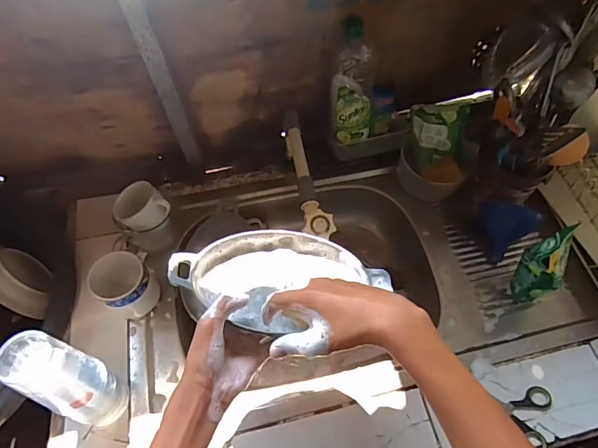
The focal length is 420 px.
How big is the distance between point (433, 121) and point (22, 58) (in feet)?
2.191

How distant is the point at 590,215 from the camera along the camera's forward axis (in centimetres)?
71.1

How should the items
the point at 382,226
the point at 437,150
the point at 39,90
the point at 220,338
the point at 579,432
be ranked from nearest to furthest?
the point at 220,338 < the point at 579,432 < the point at 39,90 < the point at 437,150 < the point at 382,226

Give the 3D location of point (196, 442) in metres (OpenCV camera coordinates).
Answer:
(-0.098, 0.211, 0.405)

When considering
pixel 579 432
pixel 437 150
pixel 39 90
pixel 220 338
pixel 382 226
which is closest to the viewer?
pixel 220 338

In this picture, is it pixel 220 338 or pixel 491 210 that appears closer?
pixel 220 338

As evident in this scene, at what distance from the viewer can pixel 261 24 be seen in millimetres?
664

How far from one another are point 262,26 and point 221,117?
7.98 inches

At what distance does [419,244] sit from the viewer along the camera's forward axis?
79.4cm

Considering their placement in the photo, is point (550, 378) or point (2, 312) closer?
point (550, 378)

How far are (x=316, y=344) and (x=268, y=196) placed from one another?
0.510 metres

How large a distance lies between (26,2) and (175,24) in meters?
0.188

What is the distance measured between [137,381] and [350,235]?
0.512m

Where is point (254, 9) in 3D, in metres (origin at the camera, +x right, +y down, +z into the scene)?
(-0.067, -0.325, 0.641)

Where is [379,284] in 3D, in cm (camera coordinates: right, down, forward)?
(9.9, 7.4, 50.8)

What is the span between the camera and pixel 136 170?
897mm

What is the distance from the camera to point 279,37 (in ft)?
2.260

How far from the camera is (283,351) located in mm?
426

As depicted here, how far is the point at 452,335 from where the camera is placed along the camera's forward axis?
27.35 inches

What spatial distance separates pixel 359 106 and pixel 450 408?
0.558 m

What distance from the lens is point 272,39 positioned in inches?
27.15

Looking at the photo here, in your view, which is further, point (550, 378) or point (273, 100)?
point (273, 100)

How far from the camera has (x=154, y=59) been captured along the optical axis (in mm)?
626
